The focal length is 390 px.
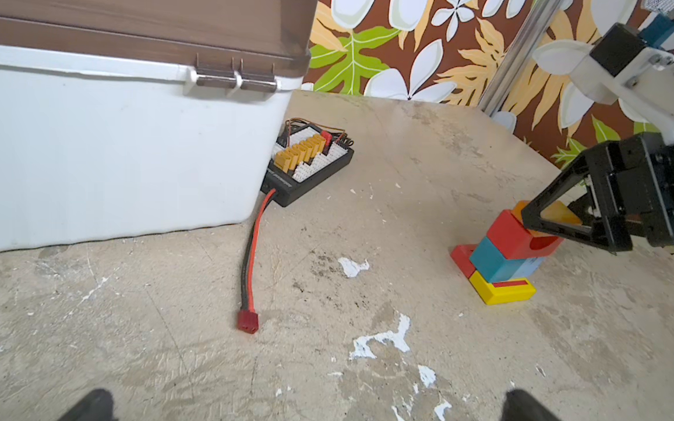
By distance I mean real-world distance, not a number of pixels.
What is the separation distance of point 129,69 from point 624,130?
2.640 feet

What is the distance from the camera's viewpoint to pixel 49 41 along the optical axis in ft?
0.548

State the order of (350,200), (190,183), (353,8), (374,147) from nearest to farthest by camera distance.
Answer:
(190,183) → (350,200) → (374,147) → (353,8)

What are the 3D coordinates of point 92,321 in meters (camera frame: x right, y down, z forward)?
(-0.148, 0.062, 0.227)

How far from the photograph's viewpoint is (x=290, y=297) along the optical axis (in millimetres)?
297

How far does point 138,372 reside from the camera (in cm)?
21.8

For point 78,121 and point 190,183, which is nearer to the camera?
point 78,121

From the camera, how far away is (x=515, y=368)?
12.97 inches

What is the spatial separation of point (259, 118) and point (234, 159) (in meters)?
0.035

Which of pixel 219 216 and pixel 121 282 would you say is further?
pixel 219 216

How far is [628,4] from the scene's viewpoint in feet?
2.281

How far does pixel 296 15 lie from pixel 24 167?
0.565ft

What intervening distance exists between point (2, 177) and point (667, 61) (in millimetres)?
419

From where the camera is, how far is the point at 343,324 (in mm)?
298

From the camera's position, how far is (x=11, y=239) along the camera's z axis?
226 mm

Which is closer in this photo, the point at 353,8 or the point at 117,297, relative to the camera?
the point at 117,297

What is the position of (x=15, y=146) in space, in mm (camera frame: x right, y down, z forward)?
(-168, -31, 190)

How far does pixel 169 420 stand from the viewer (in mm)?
207

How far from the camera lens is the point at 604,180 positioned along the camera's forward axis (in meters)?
0.271

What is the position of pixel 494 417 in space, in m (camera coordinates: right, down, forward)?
(0.108, 0.134, 0.289)

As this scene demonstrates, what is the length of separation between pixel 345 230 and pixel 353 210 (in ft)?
0.116

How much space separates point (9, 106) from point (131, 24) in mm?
69

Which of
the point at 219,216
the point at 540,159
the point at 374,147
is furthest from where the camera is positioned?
the point at 540,159
